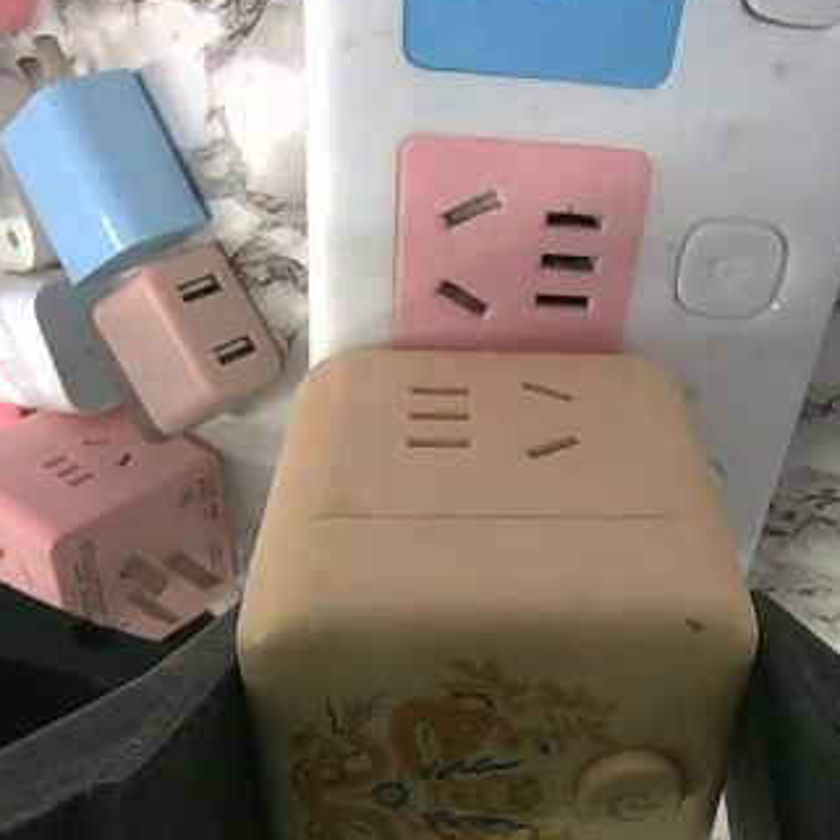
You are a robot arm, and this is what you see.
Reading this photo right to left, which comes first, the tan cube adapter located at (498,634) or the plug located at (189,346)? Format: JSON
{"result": "the tan cube adapter"}
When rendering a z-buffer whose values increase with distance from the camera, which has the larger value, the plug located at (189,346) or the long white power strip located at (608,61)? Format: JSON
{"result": "the plug"}
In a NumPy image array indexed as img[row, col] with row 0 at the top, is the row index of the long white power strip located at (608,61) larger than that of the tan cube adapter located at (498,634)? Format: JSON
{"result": "no"}
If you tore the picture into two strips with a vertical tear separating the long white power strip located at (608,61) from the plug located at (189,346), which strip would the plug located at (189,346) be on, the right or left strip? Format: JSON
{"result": "left"}
